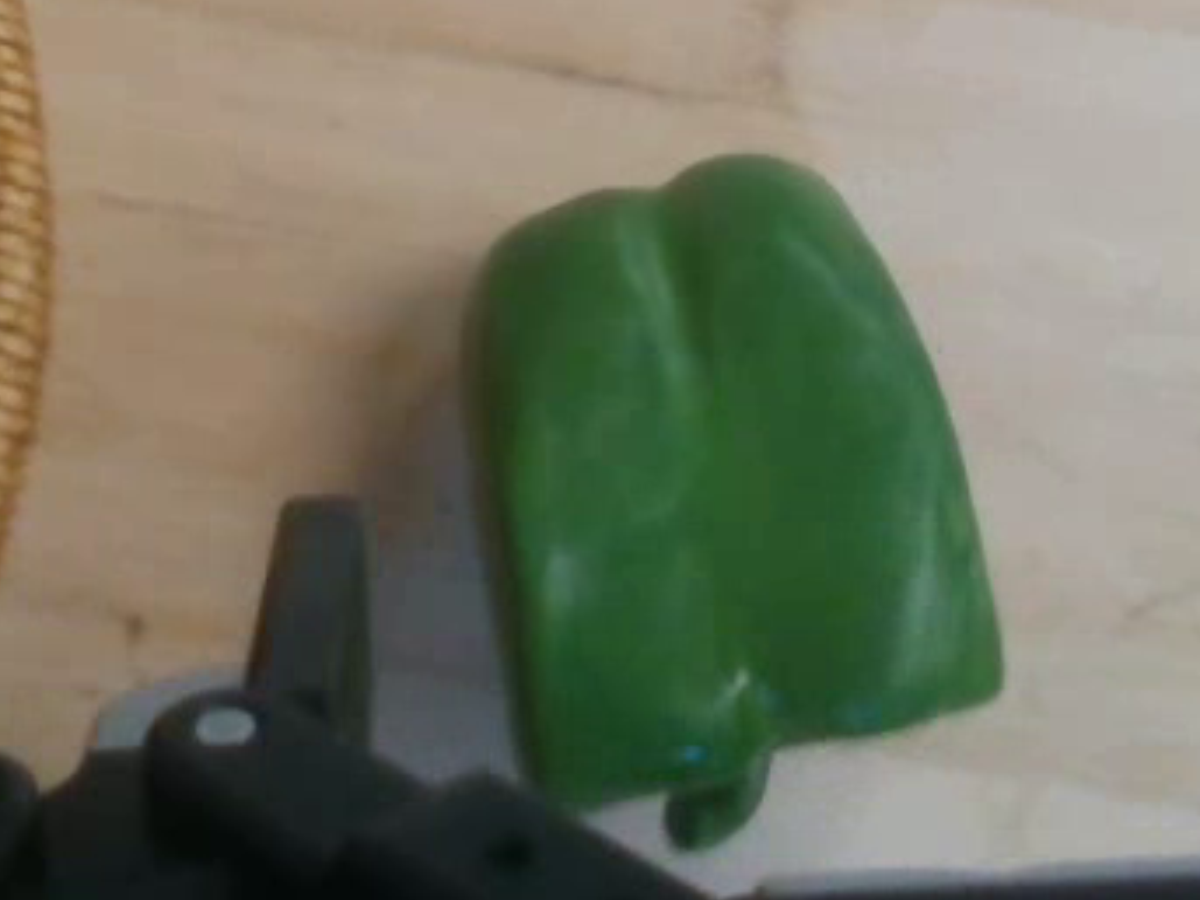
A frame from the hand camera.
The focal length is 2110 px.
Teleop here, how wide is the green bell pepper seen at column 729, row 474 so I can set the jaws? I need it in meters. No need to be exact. Probably around 0.06 m.
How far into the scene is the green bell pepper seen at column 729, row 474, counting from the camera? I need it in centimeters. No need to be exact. Looks like 26 cm.
